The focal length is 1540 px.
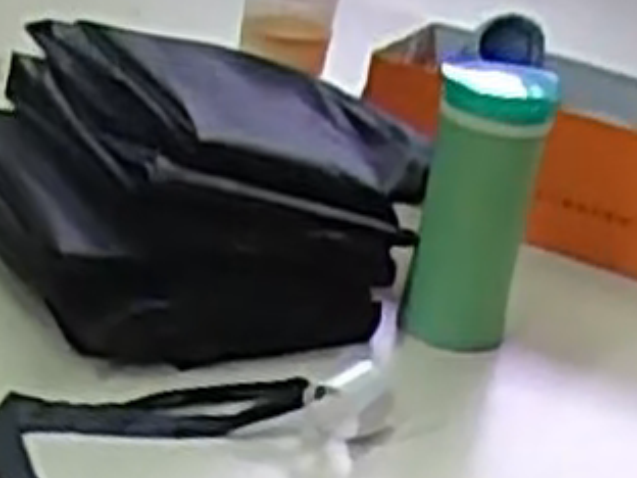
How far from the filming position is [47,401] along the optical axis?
889 millimetres

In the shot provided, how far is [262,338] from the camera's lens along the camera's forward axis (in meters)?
1.00

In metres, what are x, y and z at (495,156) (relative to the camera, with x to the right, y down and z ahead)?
(0.131, -0.062, 1.154)

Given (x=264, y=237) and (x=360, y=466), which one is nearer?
(x=360, y=466)

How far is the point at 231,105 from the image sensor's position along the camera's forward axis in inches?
42.15

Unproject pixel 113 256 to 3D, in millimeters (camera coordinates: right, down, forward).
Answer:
(-126, 11, 943)

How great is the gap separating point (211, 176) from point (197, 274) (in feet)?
0.23

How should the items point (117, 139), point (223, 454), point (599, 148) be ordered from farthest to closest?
point (599, 148), point (117, 139), point (223, 454)

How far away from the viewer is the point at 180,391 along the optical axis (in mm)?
940

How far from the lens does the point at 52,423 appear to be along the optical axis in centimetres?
86.8

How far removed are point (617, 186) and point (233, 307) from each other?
1.486 feet

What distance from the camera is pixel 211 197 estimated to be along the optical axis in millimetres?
983

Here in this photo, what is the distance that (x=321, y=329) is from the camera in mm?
1032

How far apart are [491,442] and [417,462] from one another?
0.08m

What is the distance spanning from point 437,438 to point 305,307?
0.406 feet

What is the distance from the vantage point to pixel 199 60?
3.809ft

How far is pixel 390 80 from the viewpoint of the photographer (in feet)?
4.22

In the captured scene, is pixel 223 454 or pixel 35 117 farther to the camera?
pixel 35 117

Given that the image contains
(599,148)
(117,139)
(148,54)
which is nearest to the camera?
(117,139)

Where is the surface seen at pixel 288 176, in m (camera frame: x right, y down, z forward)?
(-0.020, -0.042, 1.040)

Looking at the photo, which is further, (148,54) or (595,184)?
(595,184)

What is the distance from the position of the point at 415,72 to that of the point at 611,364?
0.980 ft

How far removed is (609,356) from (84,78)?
0.44 m
